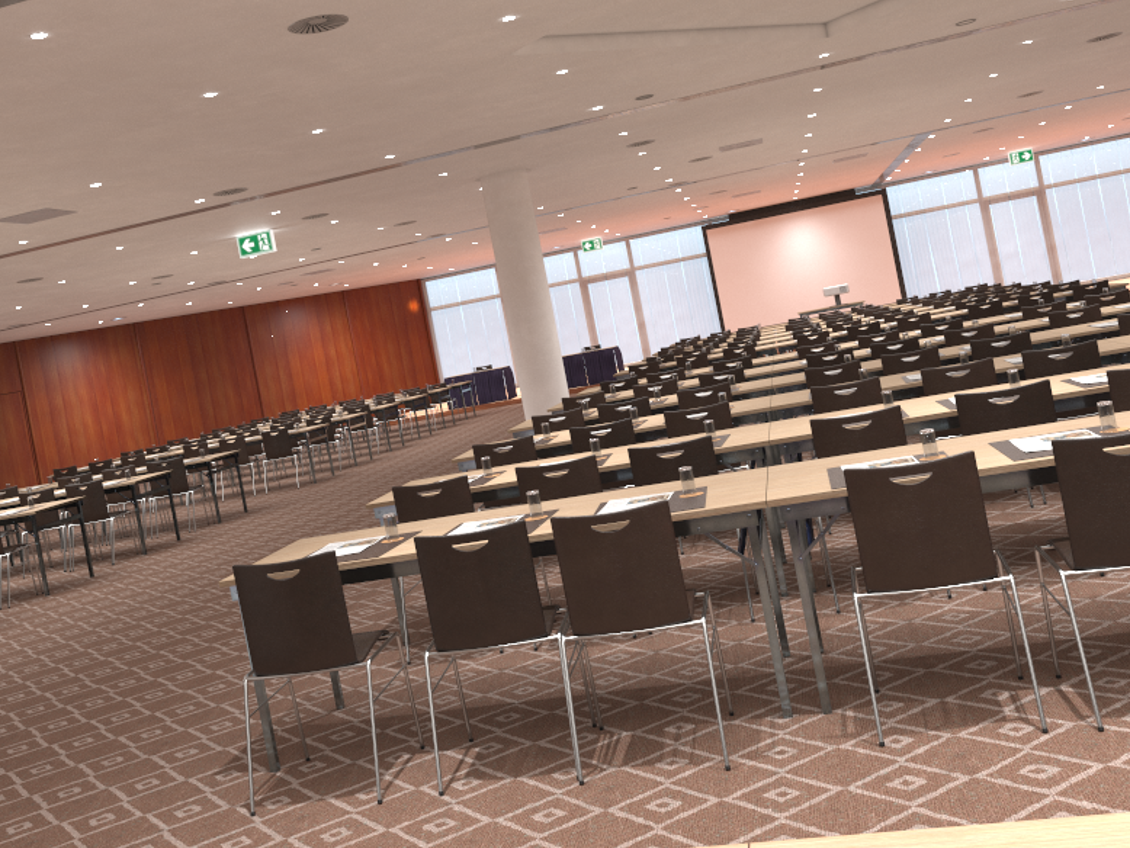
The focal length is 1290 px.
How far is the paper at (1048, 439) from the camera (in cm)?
492.4
